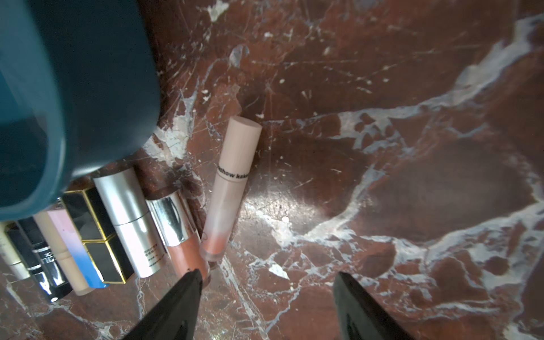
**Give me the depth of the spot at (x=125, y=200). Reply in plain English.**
Close to 5 in.

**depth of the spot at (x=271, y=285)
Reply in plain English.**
That's 6 in.

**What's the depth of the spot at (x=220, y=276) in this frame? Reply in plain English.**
Around 6 in.

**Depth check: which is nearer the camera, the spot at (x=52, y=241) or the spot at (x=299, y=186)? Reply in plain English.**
The spot at (x=299, y=186), by the look of it.

